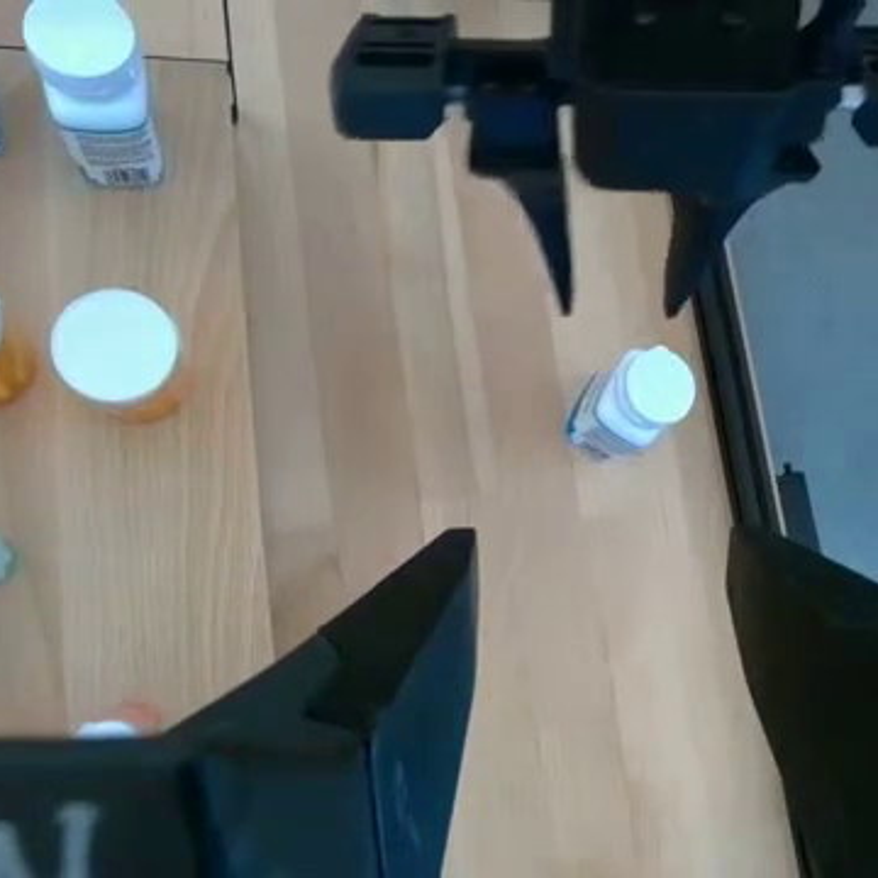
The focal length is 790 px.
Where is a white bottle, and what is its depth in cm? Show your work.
Pixel: (62, 49)
Opposite edges: (50, 104), (144, 79)
Size in the image = √((144 - 50)² + (104 - 79)²) = 97 px
Actual size ≈ 3.9 cm
Distance = focal length · actual size / size in the image = 790 · 3.9 / 97 = 31.8 cm
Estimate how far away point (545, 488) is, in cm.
46.3
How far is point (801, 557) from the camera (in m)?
0.09
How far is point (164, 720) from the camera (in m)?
0.34
